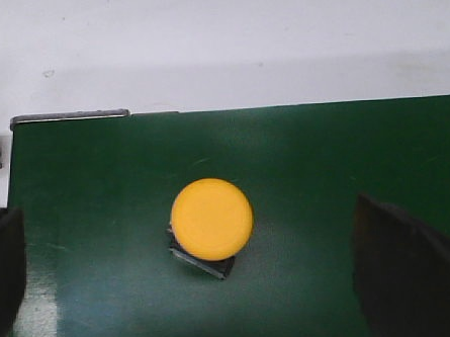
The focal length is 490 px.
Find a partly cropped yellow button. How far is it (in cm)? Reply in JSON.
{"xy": [211, 216], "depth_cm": 23.3}
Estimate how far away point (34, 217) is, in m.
0.30
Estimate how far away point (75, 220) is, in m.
0.30
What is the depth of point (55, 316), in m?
0.28
